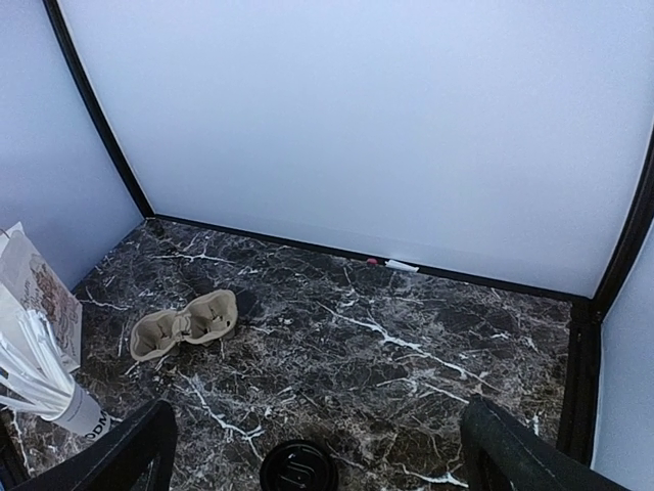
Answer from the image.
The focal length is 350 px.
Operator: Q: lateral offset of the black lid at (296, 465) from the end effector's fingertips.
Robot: 2.6 cm to the left
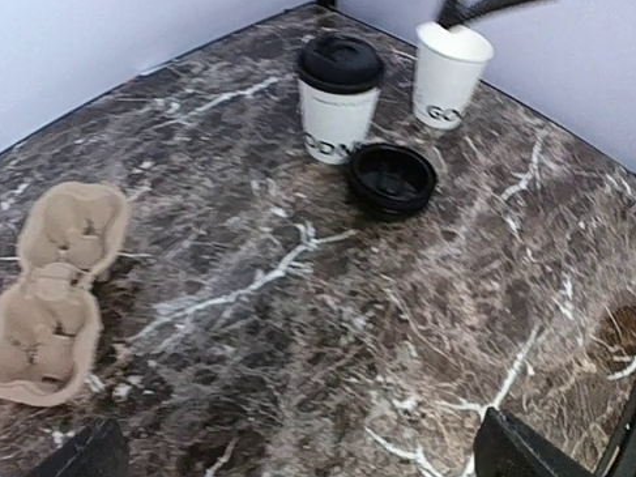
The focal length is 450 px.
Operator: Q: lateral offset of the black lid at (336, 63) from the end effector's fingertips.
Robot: 3.6 cm to the right
